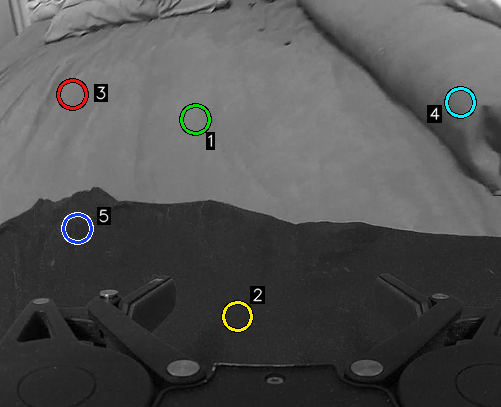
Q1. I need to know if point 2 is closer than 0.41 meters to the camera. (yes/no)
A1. yes

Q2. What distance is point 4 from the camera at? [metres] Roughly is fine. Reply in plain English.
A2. Approximately 0.31 meters.

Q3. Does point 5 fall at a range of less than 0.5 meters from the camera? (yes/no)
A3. yes

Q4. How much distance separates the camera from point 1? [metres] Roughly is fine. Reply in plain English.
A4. About 0.42 meters from the camera.

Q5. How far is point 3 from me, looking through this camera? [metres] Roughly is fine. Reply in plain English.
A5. Approximately 0.51 meters.

